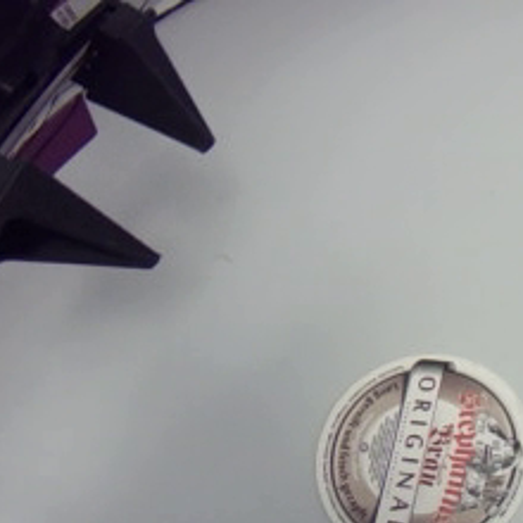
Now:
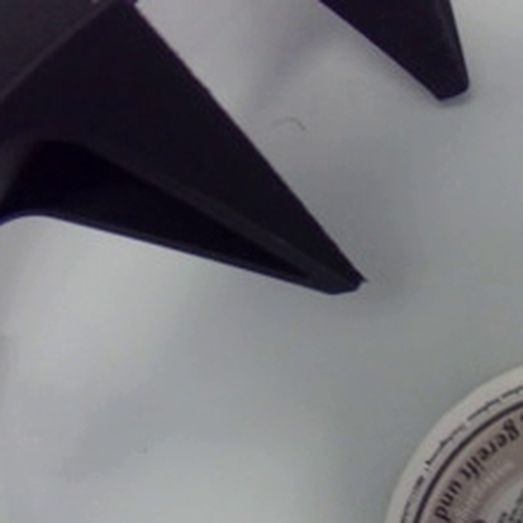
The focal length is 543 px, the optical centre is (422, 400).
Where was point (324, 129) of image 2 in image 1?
[252, 279]
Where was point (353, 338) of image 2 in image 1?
[285, 379]
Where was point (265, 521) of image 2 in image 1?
[243, 482]
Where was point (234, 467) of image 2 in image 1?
[218, 460]
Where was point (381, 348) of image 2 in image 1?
[301, 380]
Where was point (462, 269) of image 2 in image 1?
[338, 338]
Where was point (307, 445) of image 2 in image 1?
[265, 435]
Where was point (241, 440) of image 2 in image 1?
[222, 445]
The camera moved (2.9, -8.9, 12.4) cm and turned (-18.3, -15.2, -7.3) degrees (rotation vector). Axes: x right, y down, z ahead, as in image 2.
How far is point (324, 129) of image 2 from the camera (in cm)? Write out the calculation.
Match in image 1: (252, 279)
Lens distortion: too large to triangulate
Estimated depth ≈ 17.5 cm
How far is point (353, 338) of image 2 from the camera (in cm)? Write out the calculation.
Match in image 1: (285, 379)
Lens distortion: small
With the camera's turn undone = (285, 379) rotated by (18.3, 15.2, 7.3) degrees = (444, 191)
Disparity in y = 191 - 338 = -147 px
Pixels from centre = 191 - 400 = -209 px
Depth = (focal length × move down - pixels from centre × move ahead) / disparity = (543 × (-8.9) - (-209) × 12.4) / (-147) = (-4832.7 - (-2591.6)) / (-147) = -2241.1 / (-147) = 15.2 cm
